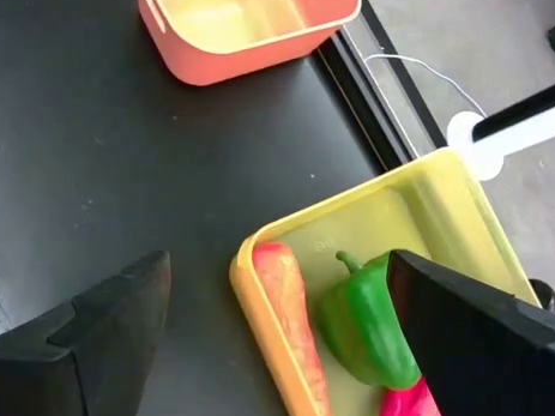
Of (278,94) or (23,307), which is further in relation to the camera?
(278,94)

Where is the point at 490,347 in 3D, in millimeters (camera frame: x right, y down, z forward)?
(37, 24, 71)

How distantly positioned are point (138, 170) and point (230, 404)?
162mm

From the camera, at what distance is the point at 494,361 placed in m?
0.07

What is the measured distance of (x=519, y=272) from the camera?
0.29m

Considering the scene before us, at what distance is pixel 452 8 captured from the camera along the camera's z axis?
1.83m

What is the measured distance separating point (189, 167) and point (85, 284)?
0.10 metres

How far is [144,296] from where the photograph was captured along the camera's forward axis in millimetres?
84

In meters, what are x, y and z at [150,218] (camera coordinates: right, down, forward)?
(-0.084, 0.007, 0.251)

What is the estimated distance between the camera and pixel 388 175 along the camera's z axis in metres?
0.25

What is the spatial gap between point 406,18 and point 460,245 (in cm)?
166.7

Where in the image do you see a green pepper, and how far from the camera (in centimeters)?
(365, 321), 23.0 centimeters

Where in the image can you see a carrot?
(290, 321)

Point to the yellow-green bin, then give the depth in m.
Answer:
(434, 190), 0.313 m

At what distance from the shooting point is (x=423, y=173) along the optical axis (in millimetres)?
308

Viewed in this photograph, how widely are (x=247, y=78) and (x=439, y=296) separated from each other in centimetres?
26.1

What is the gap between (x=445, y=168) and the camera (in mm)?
291

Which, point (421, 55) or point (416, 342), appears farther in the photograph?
point (421, 55)

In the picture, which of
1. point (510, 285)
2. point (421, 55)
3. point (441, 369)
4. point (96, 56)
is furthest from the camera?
point (421, 55)

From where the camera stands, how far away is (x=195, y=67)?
0.25 m
